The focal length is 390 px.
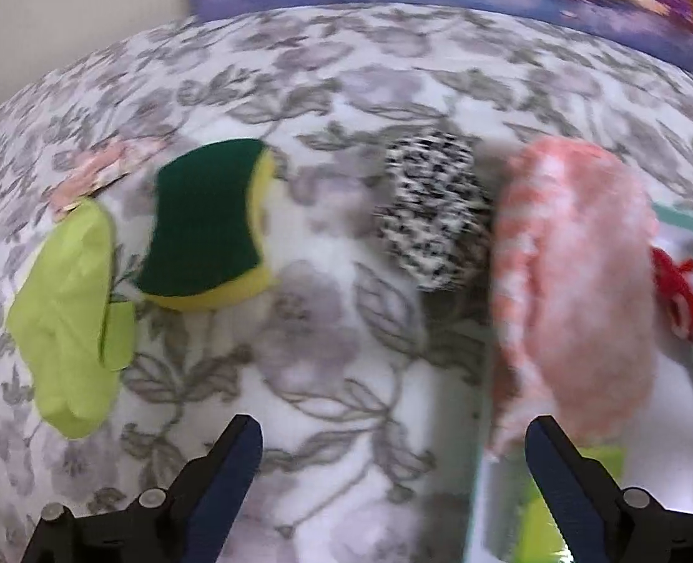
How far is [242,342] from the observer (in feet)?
0.641

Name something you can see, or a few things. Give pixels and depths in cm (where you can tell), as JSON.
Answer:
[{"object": "spotted scrunchie", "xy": [434, 214], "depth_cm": 17.1}, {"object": "lime cloth", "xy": [68, 320], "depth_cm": 20.1}, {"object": "teal-rimmed tray", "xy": [478, 514]}, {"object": "pink towel", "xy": [574, 289], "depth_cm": 14.3}, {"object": "green tissue pack", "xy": [543, 538], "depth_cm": 11.7}, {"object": "green-and-yellow sponge", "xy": [206, 226], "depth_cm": 19.2}]

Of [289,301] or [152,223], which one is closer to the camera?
[289,301]

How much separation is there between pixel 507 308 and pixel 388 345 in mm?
69

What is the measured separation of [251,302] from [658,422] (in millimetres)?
236

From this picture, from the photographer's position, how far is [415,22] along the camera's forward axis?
0.299 m

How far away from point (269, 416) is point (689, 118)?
1.411 ft

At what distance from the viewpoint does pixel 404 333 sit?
187 millimetres

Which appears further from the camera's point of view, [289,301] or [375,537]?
[289,301]

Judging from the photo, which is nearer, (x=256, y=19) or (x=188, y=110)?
(x=188, y=110)

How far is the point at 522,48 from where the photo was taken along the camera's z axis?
27.1cm

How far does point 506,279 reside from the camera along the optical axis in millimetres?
133

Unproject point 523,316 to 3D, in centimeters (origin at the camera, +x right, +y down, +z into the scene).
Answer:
(6.6, 1.2, 13.2)

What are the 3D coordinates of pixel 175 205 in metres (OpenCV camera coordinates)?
(-0.098, -0.045, 0.202)

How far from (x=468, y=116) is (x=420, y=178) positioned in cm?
9.0

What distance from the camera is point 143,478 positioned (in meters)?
0.172

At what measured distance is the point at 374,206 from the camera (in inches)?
8.59

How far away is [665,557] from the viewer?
0.037m
